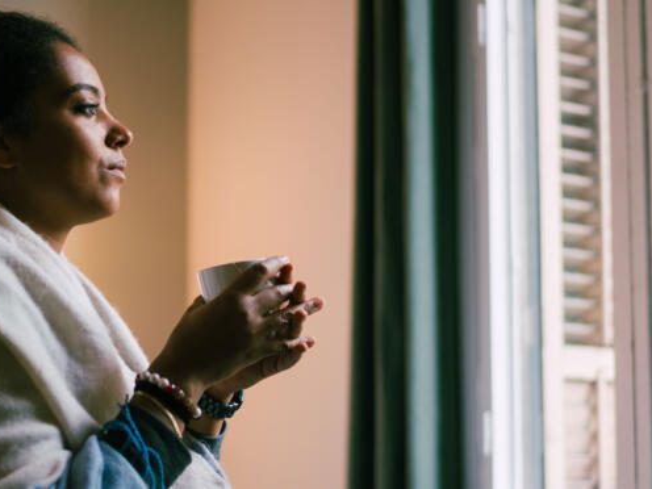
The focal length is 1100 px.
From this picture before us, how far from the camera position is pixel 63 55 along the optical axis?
3.75ft

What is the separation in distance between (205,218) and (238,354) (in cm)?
225

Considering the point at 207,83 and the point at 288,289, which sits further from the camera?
the point at 207,83

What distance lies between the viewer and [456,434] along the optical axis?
2181 mm

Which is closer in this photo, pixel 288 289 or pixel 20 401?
pixel 20 401

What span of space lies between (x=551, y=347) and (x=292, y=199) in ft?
2.86

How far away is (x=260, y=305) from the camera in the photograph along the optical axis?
3.40ft

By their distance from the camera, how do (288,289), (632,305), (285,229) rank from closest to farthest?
(288,289) < (632,305) < (285,229)

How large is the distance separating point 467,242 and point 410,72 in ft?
1.20

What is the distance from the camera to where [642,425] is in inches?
77.7

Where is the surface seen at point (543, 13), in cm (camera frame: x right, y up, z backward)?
(47, 50, -238)

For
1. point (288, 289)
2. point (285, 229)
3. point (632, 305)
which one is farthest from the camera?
point (285, 229)

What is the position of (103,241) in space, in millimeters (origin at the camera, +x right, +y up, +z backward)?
(-629, 9, -3079)

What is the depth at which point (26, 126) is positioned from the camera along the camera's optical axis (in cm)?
110

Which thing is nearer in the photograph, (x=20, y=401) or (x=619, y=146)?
(x=20, y=401)

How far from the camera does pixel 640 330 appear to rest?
78.1 inches

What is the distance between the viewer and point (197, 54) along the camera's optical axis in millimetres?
3333

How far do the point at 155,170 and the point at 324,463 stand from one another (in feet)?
3.52

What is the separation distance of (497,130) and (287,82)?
779mm

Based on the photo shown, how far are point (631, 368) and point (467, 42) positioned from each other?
784 mm

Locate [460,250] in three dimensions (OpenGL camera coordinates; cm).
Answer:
(27, -1, -224)

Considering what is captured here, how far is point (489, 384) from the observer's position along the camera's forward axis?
2249 mm

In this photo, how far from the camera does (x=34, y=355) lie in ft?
3.02
